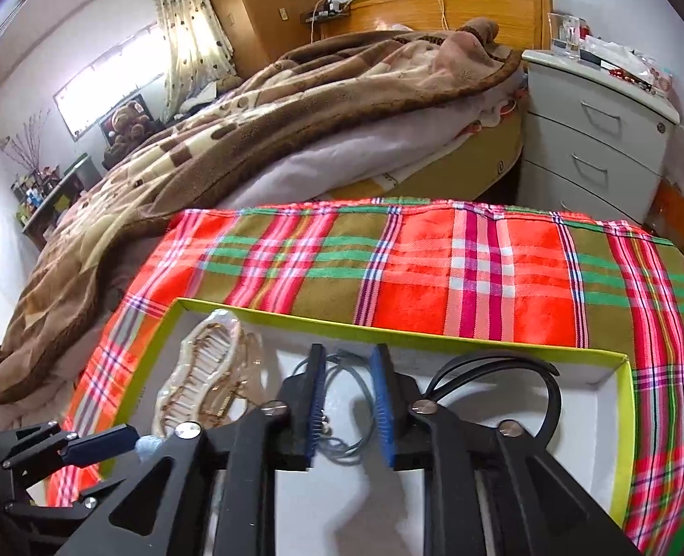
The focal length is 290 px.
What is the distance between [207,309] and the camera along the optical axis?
0.172 metres

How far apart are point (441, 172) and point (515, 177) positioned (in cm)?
32.7

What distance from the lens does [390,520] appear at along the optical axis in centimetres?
9.3

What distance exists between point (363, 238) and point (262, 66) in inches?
74.92

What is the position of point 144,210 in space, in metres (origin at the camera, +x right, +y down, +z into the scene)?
(-0.337, -0.116, 0.392)

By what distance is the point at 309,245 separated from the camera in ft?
0.699

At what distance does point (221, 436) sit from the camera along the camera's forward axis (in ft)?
0.229

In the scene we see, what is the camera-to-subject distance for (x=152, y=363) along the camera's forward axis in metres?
0.159

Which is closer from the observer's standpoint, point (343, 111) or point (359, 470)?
point (359, 470)

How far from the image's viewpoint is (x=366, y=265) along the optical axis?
181 mm

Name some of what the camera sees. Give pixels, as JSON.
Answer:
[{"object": "white nightstand", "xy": [598, 125]}, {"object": "gold charm", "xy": [325, 428]}, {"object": "black band", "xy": [509, 379]}]

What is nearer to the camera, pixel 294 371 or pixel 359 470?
pixel 359 470

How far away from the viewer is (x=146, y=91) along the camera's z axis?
1.471 meters

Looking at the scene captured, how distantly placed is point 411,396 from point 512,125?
739mm

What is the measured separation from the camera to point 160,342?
16.6cm

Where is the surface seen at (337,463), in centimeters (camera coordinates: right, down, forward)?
(-0.2, 9.0, 11.7)

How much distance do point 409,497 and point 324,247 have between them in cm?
16.8

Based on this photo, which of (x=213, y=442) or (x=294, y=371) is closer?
(x=213, y=442)
